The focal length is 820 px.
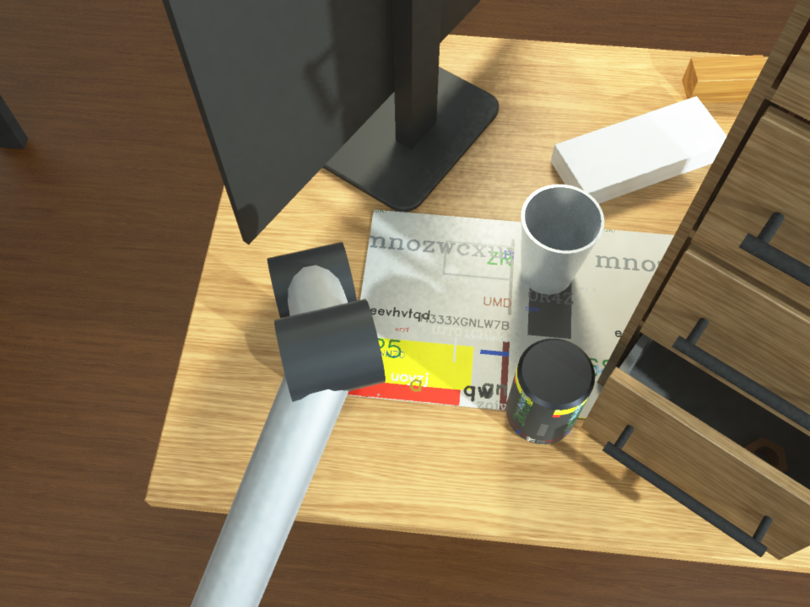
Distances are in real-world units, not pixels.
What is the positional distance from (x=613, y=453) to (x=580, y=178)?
1.183 feet

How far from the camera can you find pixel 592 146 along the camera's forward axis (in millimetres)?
998

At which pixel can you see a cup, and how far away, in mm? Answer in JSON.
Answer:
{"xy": [559, 230], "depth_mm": 928}

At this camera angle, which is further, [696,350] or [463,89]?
[463,89]

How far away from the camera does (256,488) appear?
599 mm

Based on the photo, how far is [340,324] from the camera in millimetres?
579

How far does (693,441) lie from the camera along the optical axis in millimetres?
720

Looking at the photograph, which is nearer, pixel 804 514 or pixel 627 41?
pixel 804 514

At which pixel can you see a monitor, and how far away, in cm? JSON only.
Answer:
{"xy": [321, 91], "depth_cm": 81.8}

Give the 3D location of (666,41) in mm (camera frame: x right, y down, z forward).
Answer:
(766, -769, 2394)

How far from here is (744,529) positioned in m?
0.79

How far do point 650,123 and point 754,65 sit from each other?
0.557 feet

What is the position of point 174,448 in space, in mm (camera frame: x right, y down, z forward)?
(-242, 152, 856)

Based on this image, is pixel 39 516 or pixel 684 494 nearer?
pixel 684 494

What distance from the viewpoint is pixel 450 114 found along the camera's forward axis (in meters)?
1.05

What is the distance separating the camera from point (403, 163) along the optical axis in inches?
40.02

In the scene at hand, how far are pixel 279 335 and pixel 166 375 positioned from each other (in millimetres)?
1416

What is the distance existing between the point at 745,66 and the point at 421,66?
43.9 cm

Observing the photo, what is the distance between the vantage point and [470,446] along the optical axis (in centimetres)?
85.5
